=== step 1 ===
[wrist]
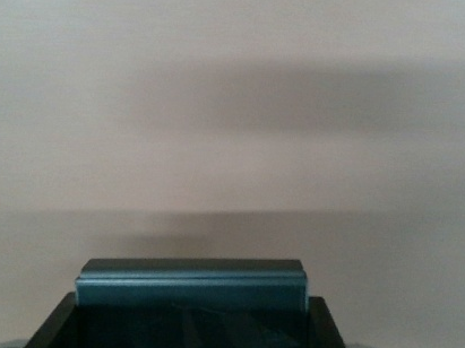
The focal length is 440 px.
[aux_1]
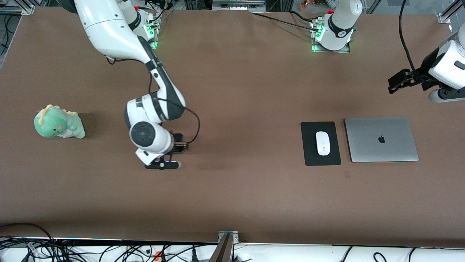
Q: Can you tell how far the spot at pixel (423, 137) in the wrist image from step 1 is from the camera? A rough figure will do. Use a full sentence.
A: The spot at pixel (423, 137) in the wrist image from step 1 sits 208 mm from the camera.
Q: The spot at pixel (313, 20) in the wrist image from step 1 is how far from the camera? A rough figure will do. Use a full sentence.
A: The spot at pixel (313, 20) in the wrist image from step 1 appears at a camera distance of 191 mm.
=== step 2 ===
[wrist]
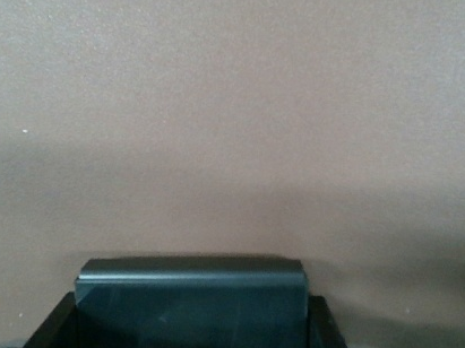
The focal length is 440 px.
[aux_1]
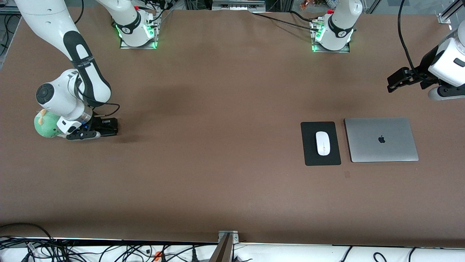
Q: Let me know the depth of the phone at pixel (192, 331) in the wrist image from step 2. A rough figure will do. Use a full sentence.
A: By my estimate, the phone at pixel (192, 331) in the wrist image from step 2 is 139 mm from the camera.
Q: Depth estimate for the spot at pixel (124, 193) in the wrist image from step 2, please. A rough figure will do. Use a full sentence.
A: The distance between the lens and the spot at pixel (124, 193) in the wrist image from step 2 is 157 mm.
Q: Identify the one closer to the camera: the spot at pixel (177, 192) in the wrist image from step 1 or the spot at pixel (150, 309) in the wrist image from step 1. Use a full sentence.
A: Between the spot at pixel (177, 192) in the wrist image from step 1 and the spot at pixel (150, 309) in the wrist image from step 1, the one more in the foreground is the spot at pixel (150, 309) in the wrist image from step 1.
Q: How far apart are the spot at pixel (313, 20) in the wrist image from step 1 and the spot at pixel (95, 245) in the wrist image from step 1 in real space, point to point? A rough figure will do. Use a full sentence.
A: distance from the spot at pixel (313, 20) in the wrist image from step 1 to the spot at pixel (95, 245) in the wrist image from step 1 is roughly 151 mm
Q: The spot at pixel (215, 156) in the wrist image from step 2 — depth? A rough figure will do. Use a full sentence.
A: From where the picture was taken, the spot at pixel (215, 156) in the wrist image from step 2 is about 153 mm away.
